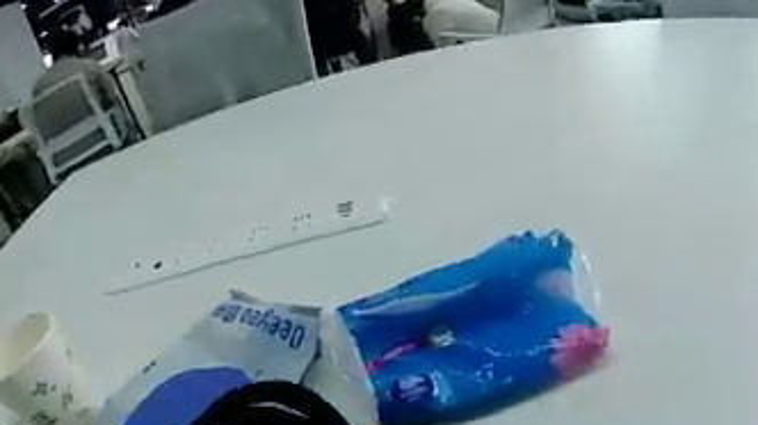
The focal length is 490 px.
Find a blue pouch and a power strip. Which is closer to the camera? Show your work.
Blue pouch: at (476, 327), depth ~ 25.9 cm
Power strip: at (256, 243), depth ~ 46.1 cm
Compare the depths: 25.9 < 46.1
Answer: blue pouch
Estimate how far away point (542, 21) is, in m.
1.905
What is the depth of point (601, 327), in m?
0.240
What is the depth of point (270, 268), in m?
0.420
